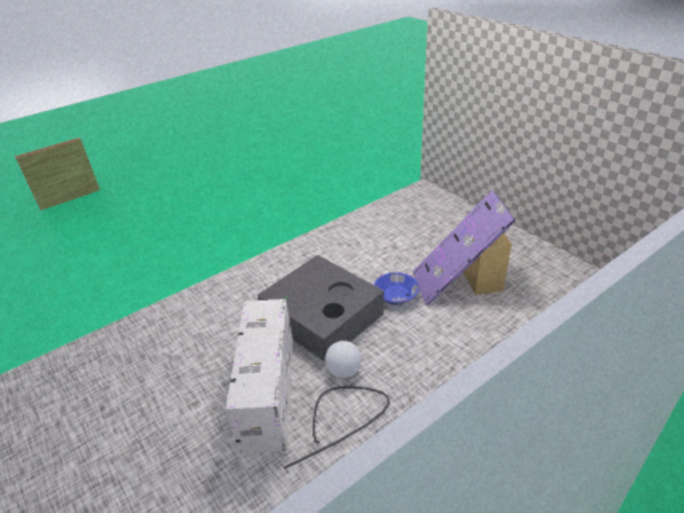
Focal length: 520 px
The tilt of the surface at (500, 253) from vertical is 1°.
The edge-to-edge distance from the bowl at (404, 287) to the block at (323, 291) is 1.1 centimeters.
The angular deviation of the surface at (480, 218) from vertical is 40°.
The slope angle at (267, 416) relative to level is 90°.
